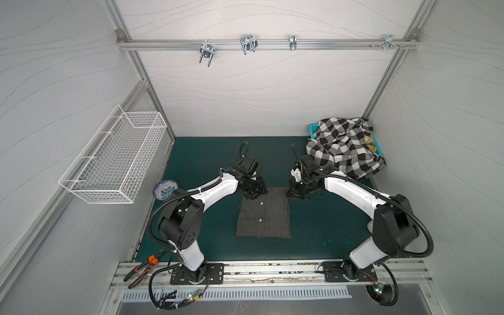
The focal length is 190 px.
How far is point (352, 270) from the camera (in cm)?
65.5
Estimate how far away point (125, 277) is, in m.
0.723
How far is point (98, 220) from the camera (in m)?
0.678
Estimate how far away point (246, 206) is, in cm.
89.3
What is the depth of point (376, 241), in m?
0.494
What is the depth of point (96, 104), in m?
0.686
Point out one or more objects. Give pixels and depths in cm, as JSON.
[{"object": "teal plastic basket", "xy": [313, 127], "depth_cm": 116.9}, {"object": "metal bracket with bolts", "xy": [388, 43], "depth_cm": 79.2}, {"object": "yellow patterned cloth", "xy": [368, 140], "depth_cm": 108.0}, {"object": "orange black pliers", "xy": [153, 259], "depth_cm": 76.8}, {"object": "horizontal aluminium rail", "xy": [378, 43], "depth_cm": 81.9}, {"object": "metal double hook", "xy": [248, 42], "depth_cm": 79.2}]
